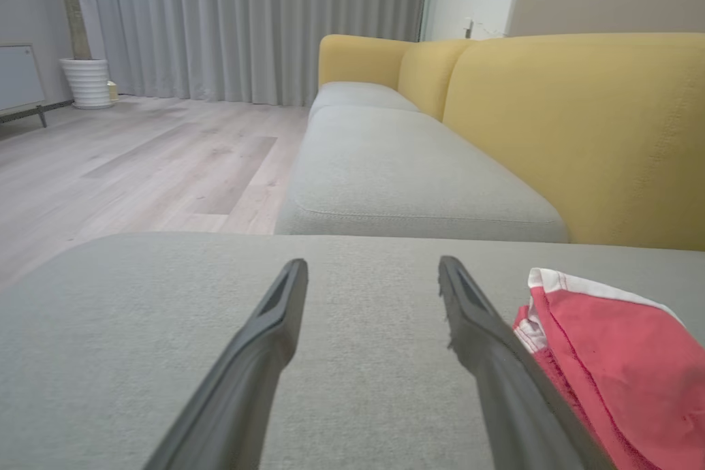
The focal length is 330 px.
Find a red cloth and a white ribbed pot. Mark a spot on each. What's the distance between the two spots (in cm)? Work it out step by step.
Red cloth: at (647, 389), depth ≈ 18.7 cm
White ribbed pot: at (84, 70), depth ≈ 254.6 cm
Offset across the image ≈ 283.0 cm
Depth offset = 254.6 − 18.7 = 235.9 cm
Straight-line distance = √(offset across the image² + depth offset²) = √(283.0² + 235.9²) = 368.4 cm
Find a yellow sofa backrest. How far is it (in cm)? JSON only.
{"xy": [641, 123], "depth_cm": 54.4}
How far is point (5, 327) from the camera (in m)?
0.255
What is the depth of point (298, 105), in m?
3.574
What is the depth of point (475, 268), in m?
0.375
